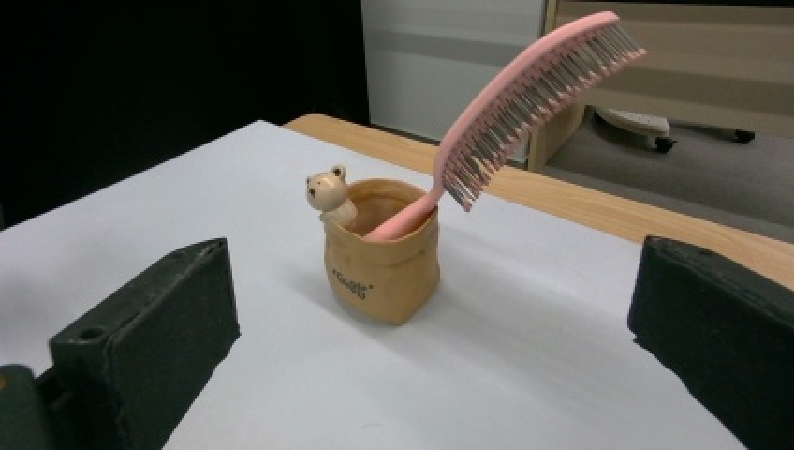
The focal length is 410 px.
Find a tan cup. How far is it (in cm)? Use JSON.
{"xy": [384, 274], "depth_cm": 25.5}
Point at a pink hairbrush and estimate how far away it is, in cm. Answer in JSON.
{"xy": [585, 51], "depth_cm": 18.2}
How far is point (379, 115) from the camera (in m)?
1.839
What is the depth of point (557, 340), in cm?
26.7
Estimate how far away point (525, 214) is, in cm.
37.9
